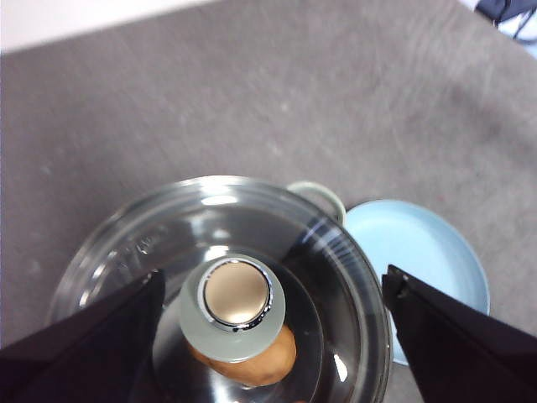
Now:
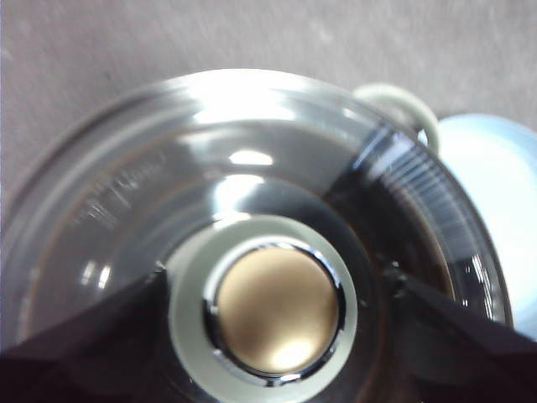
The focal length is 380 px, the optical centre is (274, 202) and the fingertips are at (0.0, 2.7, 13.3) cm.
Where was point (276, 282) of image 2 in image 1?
[235, 279]
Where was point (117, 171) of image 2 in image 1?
[139, 240]
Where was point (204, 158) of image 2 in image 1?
[196, 232]
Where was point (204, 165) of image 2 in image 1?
[195, 238]
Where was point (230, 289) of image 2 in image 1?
[211, 283]
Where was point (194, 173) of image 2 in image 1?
[188, 243]
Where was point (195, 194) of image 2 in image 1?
[189, 259]
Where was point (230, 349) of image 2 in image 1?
[212, 312]
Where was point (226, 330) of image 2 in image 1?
[209, 303]
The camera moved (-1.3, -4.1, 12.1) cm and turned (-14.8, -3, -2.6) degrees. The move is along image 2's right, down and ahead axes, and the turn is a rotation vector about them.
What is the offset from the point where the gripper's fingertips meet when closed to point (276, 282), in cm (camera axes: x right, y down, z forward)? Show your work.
Match in image 1: (235, 279)
Lens distortion: small
With the camera's turn undone = (235, 279) rotated by (14.8, 3, 2.6) degrees = (254, 178)
Disparity in y = 178 - 282 = -104 px
Pixels from centre = 178 - 202 = -24 px
Depth = (focal length * move down - pixels from centre * move ahead) / disparity = (380 * (-4.1) - (-24) * 12.1) / (-104) = (-1558 - (-290.4)) / (-104) = -1267.6 / (-104) = 12.2 cm
Right of the camera = (x - centre x) * depth / focal length = (276 - 274) * 12.2 / 380 = 0.1 cm
Down from the camera = (y - centre y) * depth / focal length = (282 - 202) * 12.2 / 380 = 2.6 cm
From the fingertips = (right, down, depth) - fingertips = (0.1, 2.6, 12.2) - (0.0, 2.7, 13.3) = (0.1, -0.1, -1.1) cm
Between the fingers? yes
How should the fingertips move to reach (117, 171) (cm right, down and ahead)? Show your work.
Match in image 1: (139, 240)
Lens distortion: small
With the camera's turn undone = (139, 240) rotated by (14.8, 3, 2.6) degrees = (161, 136)
Disparity in x = 161 - 117 = 44 px
Pixels from centre = 161 - 274 = -113 px
Depth = (focal length * move right - pixels from centre * move ahead) / disparity = (380 * (-1.3) - (-113) * 12.1) / 44 = (-494 - (-1367.3)) / 44 = 873.3 / 44 = 19.8 cm
Right of the camera = (x - centre x) * depth / focal length = (117 - 274) * 19.8 / 380 = -8.2 cm
Down from the camera = (y - centre y) * depth / focal length = (171 - 202) * 19.8 / 380 = -1.6 cm
From the fingertips = (right, down, depth) - fingertips = (-8.2, -1.6, 19.8) - (0.0, 2.7, 13.3) = (-8.2, -4.3, 6.5) cm
Between the fingers? no
